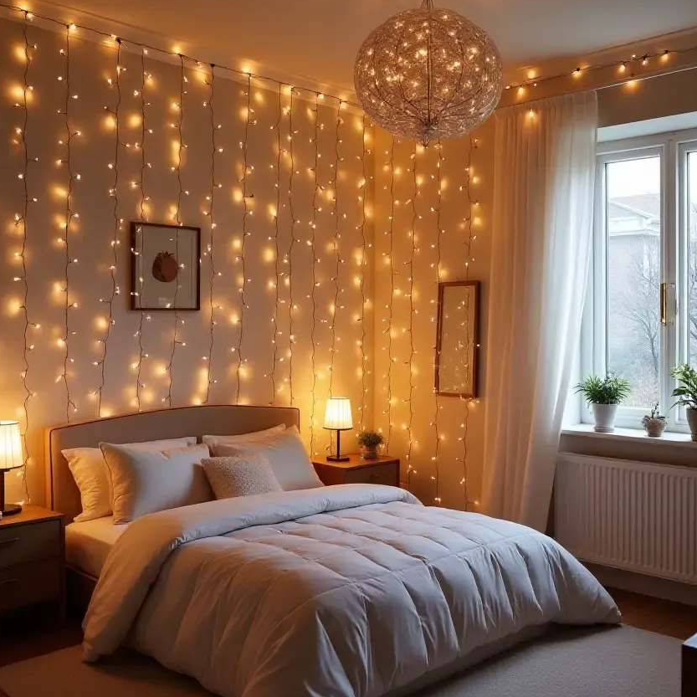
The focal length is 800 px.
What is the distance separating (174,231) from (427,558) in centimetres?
247

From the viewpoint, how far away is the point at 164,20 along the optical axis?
13.9ft

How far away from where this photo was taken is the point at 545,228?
4.57 meters

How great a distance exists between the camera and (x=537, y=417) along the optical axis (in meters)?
4.53

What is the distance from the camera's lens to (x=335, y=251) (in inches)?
215

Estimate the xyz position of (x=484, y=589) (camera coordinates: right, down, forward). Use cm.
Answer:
(56, 99, 324)

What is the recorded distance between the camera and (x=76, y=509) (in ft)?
13.5

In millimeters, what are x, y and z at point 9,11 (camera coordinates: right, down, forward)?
(-1634, -1626, 3998)

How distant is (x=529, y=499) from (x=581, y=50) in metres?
2.52

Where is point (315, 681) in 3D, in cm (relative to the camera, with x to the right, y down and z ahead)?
(-11, 109, 259)

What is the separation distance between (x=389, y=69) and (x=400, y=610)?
211 centimetres

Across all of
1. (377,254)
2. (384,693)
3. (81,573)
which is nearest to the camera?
(384,693)

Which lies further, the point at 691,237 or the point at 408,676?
the point at 691,237

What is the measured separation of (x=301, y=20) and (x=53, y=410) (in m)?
2.36

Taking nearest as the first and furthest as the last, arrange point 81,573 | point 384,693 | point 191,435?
point 384,693 → point 81,573 → point 191,435

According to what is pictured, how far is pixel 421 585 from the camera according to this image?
9.95ft

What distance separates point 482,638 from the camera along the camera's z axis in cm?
318

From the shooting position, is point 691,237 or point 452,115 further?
point 691,237

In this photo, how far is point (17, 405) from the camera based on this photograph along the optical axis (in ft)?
13.3

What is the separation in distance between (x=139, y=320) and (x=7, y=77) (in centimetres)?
136

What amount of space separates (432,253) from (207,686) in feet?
10.5

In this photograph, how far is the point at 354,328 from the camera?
5596mm
